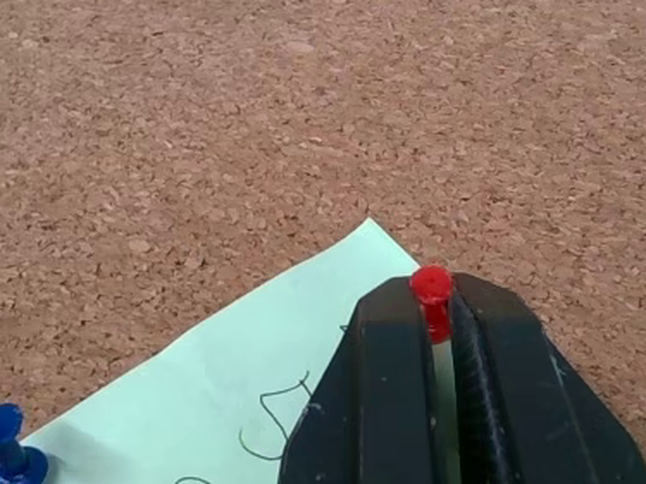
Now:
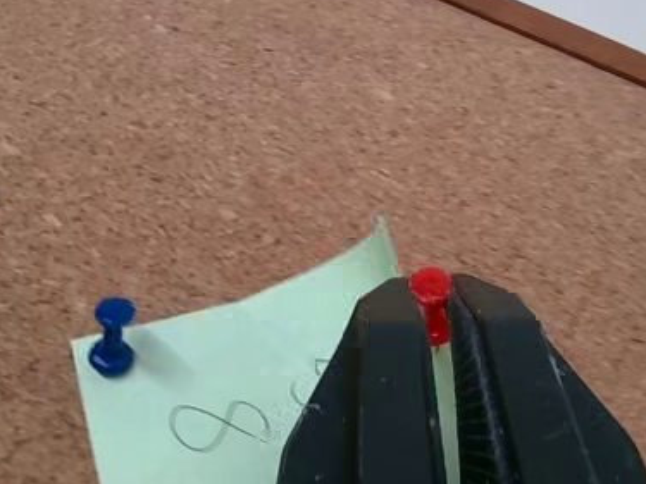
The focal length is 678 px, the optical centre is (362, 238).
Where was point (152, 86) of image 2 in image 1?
[29, 115]
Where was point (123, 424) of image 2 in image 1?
out of view
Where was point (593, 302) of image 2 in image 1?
[598, 231]
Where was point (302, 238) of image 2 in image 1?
[232, 251]
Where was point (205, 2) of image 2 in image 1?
out of view
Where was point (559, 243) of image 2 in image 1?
[542, 169]
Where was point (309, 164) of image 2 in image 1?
[225, 157]
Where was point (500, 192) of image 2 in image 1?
[459, 125]
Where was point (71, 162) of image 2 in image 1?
out of view
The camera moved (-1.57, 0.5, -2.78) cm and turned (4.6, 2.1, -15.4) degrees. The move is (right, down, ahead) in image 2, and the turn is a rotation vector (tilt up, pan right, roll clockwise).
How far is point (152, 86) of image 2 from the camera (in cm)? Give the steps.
In image 1: (29, 115)
Lens distortion: small
Without the rotation = (29, 115) rotated by (-4.6, -2.1, 15.4) degrees = (41, 81)
Disparity in x = 41 - 152 = -111 px
Pixels from centre = 41 - 362 = -321 px
Depth = (focal length * move right - pixels from centre * move ahead) / disparity = (678 * (-1.57) - (-321) * (-2.78)) / (-111) = (-1064.46 - 892.38) / (-111) = -1956.84 / (-111) = 17.6 cm
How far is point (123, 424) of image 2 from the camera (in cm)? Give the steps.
In image 1: out of view, so can't triangulate
Depth ≈ 11.2 cm
